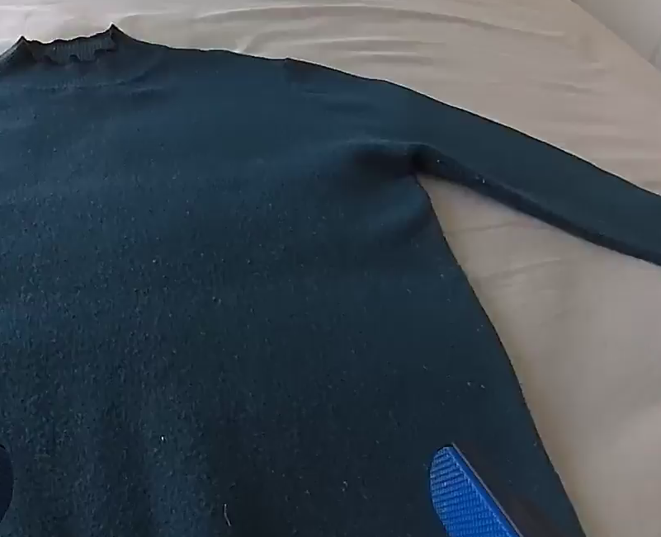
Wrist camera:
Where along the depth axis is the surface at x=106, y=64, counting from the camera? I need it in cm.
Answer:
42.3 centimetres.
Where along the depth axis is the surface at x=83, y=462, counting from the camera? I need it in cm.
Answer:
18.8 centimetres.
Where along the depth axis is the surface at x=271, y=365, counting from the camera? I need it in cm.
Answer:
24.4 centimetres.
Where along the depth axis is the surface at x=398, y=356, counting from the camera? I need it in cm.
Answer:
26.2 centimetres.
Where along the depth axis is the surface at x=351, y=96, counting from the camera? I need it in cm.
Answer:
45.9 centimetres.
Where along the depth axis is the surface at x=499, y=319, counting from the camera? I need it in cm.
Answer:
30.1 centimetres.
